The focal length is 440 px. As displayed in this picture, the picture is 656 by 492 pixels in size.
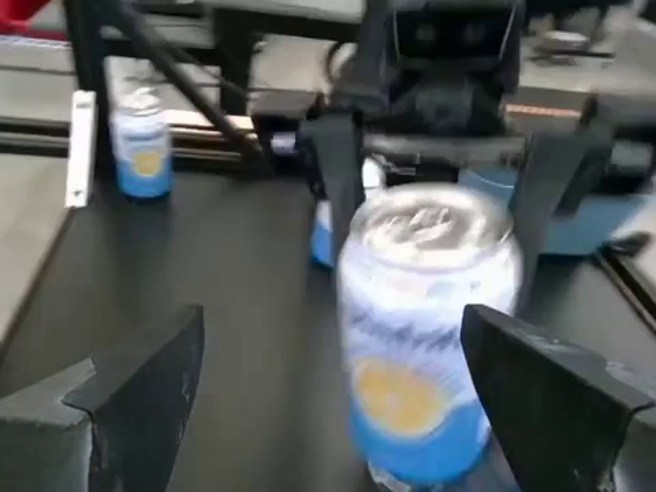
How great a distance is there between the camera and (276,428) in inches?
15.38

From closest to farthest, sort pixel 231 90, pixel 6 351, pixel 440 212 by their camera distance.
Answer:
pixel 440 212 < pixel 6 351 < pixel 231 90

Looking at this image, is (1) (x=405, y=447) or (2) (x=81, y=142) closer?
(1) (x=405, y=447)

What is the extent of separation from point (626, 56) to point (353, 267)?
5.589 metres

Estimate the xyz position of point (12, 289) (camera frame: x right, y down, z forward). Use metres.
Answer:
(-0.348, 0.048, 0.461)

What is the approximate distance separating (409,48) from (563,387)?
0.535 feet

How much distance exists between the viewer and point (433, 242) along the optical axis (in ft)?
0.516

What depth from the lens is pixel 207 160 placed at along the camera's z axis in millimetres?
671

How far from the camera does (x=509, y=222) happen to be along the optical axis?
171 mm

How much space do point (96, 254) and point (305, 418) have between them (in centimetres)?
30.6

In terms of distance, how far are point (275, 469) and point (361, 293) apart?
0.905 feet

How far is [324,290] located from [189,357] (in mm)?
437

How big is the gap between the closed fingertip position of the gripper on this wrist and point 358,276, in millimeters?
46

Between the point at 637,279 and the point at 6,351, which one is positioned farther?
the point at 637,279

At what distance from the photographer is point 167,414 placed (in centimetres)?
8.2

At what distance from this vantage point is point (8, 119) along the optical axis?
0.637 meters

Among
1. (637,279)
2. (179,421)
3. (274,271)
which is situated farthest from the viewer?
(637,279)

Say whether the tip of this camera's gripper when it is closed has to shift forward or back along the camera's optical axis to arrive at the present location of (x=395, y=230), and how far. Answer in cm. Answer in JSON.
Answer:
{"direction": "forward", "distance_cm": 5.6}

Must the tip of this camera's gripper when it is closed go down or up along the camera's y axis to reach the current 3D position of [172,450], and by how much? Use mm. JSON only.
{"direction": "down", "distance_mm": 22}

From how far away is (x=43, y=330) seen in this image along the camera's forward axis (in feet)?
1.357

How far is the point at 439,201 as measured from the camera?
0.592ft

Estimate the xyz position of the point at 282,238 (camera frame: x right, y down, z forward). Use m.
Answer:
(-0.061, -0.010, 0.584)

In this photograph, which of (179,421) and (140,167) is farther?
(140,167)

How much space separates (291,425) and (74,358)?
213mm

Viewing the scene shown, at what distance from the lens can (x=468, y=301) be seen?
14.4cm

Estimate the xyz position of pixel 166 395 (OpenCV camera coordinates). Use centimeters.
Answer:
(-3.0, 2.8, 8.1)

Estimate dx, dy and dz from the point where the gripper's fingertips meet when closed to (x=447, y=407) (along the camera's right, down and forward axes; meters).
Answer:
(0.043, 0.042, 0.060)
